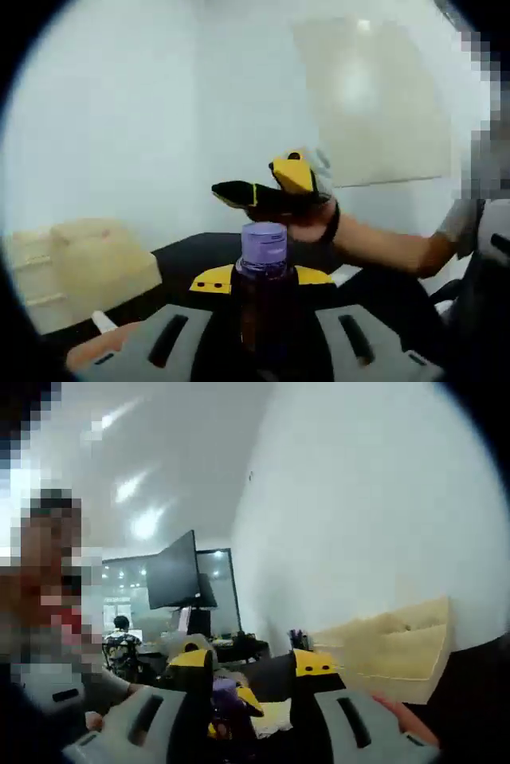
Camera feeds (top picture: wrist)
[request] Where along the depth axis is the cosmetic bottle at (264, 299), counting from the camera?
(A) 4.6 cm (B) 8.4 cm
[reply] B
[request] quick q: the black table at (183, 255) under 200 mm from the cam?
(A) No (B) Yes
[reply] A
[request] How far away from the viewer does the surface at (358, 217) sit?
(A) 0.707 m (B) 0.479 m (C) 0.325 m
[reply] B
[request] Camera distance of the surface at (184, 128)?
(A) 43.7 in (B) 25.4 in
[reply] B
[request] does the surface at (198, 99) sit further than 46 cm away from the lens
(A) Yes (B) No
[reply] A
